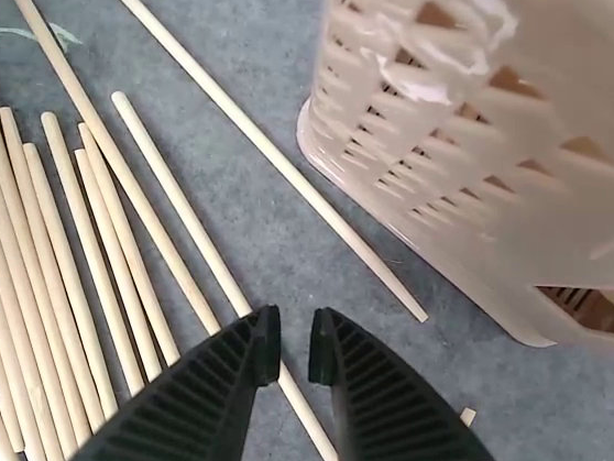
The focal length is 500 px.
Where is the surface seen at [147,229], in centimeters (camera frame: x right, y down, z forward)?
(-6.4, 0.0, 20.1)

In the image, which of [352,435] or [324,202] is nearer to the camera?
[352,435]

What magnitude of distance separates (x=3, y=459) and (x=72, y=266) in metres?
0.076

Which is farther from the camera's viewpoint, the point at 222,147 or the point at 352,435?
the point at 222,147

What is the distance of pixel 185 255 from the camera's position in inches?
8.05

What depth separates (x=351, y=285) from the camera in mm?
206

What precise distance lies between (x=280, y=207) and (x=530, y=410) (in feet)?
0.436

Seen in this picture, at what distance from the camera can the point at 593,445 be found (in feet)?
0.677

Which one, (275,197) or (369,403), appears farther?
(275,197)

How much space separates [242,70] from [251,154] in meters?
0.036

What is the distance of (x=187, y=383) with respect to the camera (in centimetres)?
10.0

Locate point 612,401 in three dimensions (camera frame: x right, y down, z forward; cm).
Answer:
(12.7, 7.1, 20.8)

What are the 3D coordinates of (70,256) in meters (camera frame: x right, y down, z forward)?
(-0.093, 0.010, 0.197)

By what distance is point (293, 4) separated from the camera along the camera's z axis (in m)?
0.215

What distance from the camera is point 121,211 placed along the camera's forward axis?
0.201m

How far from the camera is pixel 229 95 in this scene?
211mm

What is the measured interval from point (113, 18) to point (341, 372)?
0.182 metres

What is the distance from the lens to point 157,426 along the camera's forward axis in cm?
8.9

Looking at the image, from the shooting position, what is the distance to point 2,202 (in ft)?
0.651

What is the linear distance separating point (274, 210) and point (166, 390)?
0.386 feet

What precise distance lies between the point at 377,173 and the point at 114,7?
0.139m
